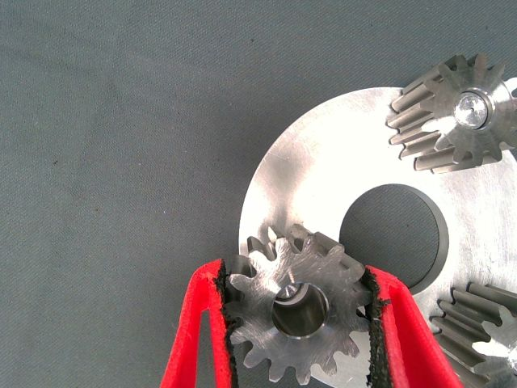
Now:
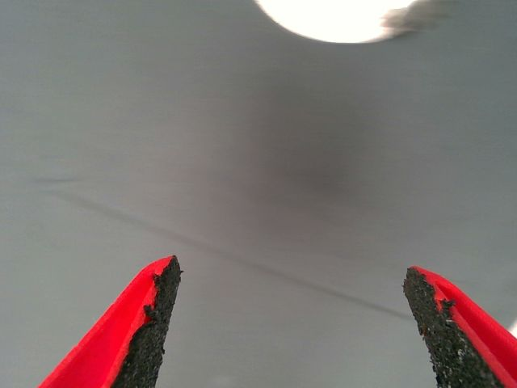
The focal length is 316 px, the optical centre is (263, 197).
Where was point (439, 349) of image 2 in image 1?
on the gripper
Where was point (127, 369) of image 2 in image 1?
on the gripper
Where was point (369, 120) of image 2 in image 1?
out of view
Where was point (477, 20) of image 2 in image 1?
out of view
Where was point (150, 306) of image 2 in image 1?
on the gripper
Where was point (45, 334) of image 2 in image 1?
out of view
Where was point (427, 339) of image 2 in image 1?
on the gripper
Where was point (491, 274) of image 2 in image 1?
out of view
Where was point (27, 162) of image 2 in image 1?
out of view
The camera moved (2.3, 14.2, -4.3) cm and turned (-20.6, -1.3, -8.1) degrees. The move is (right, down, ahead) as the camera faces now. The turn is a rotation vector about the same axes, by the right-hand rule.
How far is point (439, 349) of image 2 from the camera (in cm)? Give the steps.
Match in image 1: it moves with the camera, so can't triangulate
Depth ≈ 7.6 cm
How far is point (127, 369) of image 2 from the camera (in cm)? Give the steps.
Match in image 1: it moves with the camera, so can't triangulate
Depth ≈ 6.1 cm
